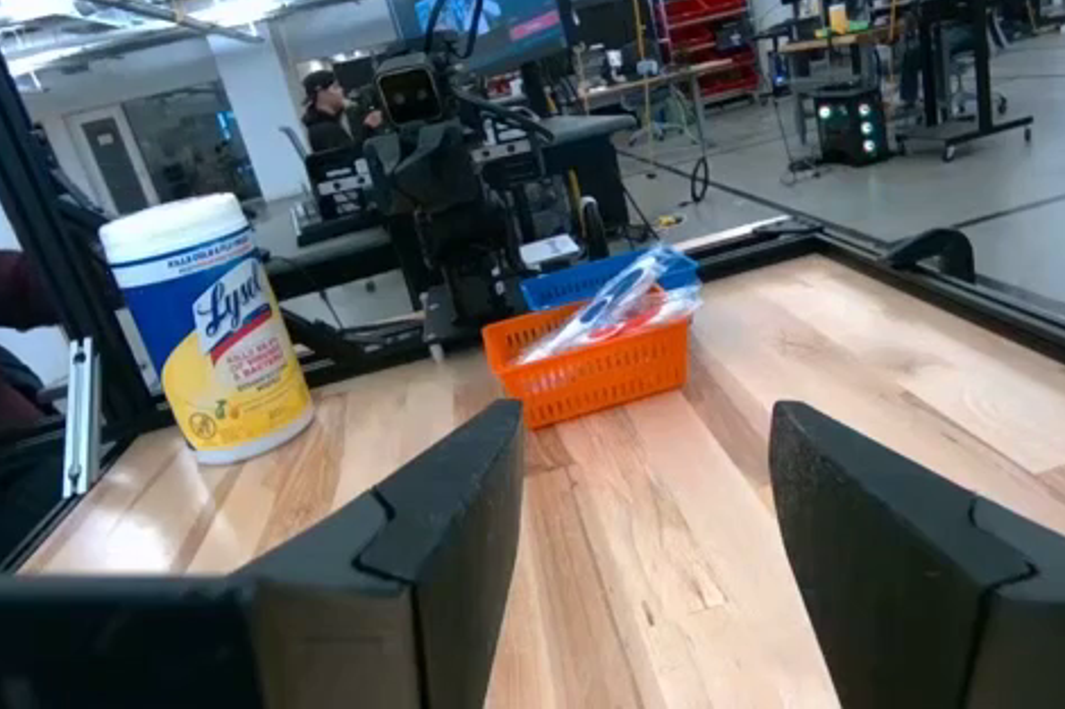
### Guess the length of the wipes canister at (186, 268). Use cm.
21.3

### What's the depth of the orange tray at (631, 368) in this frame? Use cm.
52.8

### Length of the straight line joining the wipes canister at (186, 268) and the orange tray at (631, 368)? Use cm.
34.5

